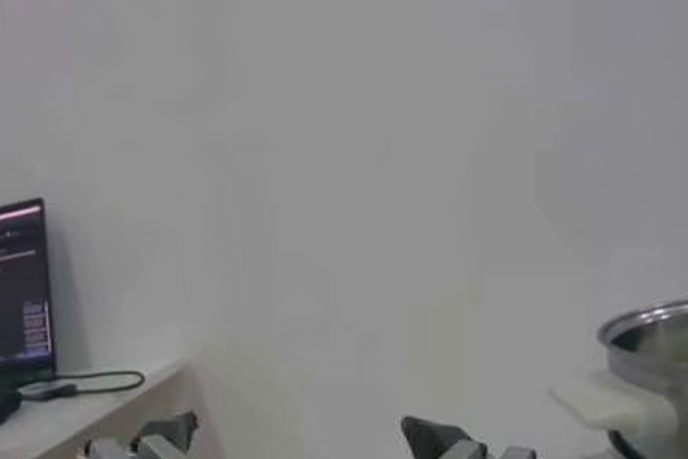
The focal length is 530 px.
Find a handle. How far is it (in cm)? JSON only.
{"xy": [607, 403], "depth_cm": 31.3}
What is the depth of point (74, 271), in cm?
77.9
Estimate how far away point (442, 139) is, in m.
0.65
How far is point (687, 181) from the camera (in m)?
0.58
